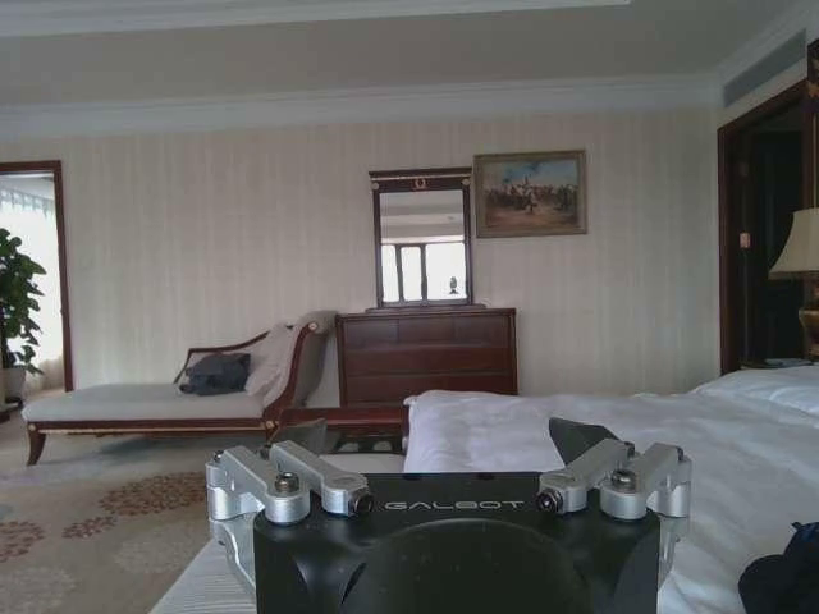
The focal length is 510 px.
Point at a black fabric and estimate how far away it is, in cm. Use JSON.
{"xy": [220, 374], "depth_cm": 319.5}
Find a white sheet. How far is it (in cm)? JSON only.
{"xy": [751, 448], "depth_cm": 106.4}
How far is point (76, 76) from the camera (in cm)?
323.8
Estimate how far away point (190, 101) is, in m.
3.670
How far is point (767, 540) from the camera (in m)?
0.687
